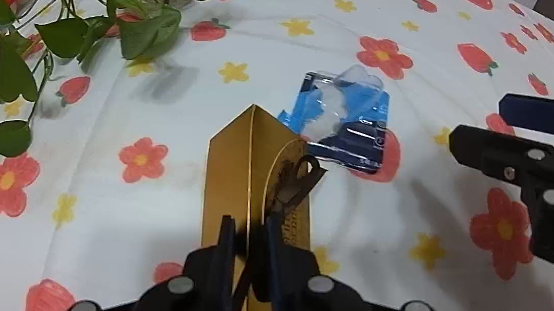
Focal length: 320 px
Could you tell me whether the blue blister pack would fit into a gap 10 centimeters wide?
yep
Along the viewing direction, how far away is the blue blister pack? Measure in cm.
about 21.8 centimeters
